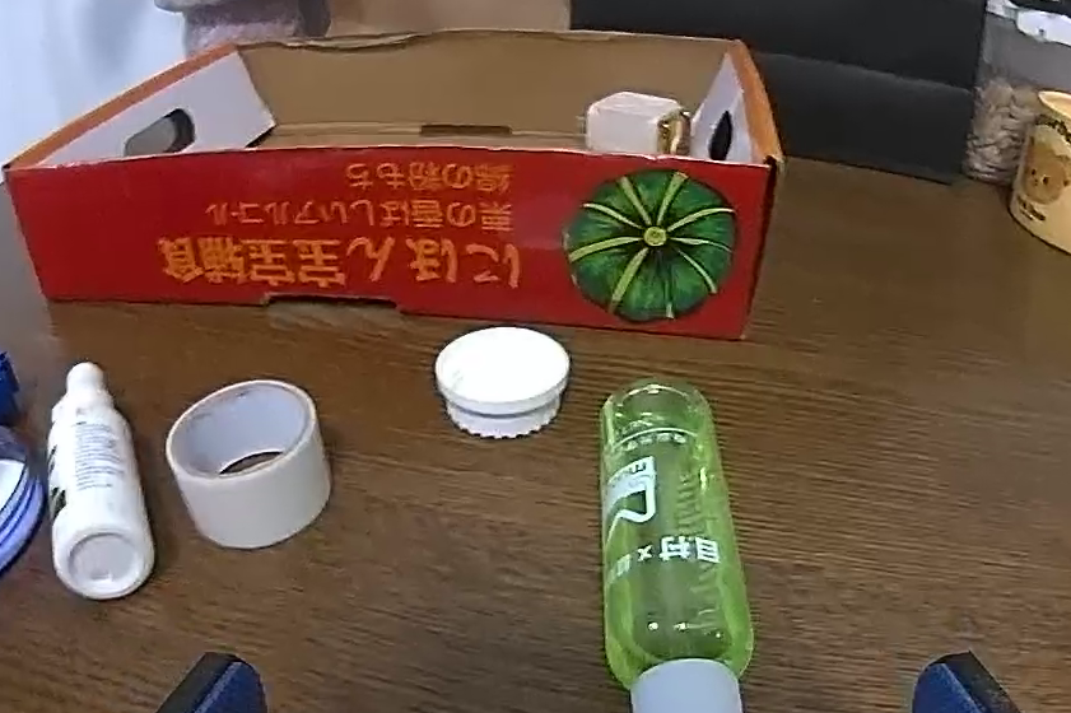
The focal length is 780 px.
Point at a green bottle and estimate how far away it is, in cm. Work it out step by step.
Location: (676, 611)
Endpoints: (605, 643), (750, 619)
Size in the image = sqrt((750 - 605)^2 + (643 - 619)^2) = 147 px
Physical size: about 3.0 cm
Distance = focal length * physical size / size in the image = 780 * 3.0 / 147 = 15.9 cm
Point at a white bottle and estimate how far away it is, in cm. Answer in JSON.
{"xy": [103, 554], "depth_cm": 17.1}
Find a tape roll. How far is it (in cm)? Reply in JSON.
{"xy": [273, 479], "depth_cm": 18.8}
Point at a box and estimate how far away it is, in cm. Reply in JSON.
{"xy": [422, 175], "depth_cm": 25.0}
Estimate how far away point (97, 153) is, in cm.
31.6
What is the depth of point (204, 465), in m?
0.208
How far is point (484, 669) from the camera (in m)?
0.173
